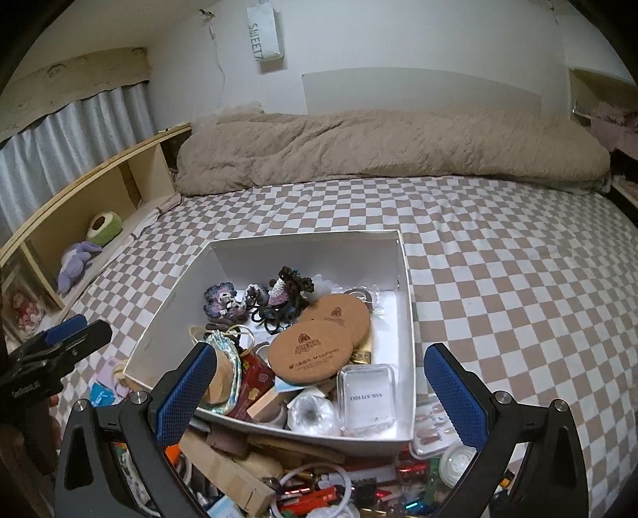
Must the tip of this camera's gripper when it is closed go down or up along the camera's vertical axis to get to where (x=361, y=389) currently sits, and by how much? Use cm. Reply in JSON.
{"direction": "down", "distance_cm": 8.7}

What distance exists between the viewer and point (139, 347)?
23.3cm

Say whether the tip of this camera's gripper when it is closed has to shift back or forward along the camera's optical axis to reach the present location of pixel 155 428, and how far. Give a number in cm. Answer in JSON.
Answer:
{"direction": "back", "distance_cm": 7.7}

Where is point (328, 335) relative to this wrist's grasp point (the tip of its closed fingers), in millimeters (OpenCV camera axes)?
(7, 35, 150)

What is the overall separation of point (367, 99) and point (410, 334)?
1.027 meters

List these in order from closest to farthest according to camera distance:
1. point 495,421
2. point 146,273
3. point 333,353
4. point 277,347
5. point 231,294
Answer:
point 495,421 → point 333,353 → point 277,347 → point 231,294 → point 146,273

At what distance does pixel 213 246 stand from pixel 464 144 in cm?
76.7

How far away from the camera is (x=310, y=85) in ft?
2.742

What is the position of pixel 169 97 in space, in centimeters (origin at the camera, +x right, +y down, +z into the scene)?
(-82.1, -95.3, 87.8)

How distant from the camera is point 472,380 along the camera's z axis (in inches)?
2.87

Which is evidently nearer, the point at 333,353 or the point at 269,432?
the point at 269,432

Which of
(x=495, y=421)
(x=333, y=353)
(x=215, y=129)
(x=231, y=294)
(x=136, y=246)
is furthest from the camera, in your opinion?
(x=215, y=129)

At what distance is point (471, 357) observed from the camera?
0.273 meters

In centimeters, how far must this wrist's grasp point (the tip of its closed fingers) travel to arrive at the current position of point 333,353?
13.2

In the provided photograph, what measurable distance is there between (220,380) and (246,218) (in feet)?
1.719

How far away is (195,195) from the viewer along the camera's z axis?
874mm

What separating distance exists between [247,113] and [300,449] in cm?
109.3

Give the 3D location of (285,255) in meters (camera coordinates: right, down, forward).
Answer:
(-0.056, -0.028, 0.375)

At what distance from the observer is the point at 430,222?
1.704ft

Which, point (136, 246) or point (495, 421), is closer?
point (495, 421)

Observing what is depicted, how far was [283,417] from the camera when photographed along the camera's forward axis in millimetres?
242

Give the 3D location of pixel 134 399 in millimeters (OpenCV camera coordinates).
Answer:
(-66, 44, 59)

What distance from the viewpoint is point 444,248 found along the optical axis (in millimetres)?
447

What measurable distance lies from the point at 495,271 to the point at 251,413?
454mm

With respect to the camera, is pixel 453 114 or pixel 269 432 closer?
pixel 269 432

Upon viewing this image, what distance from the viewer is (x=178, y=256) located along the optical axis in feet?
1.863

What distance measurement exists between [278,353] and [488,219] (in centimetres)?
56.3
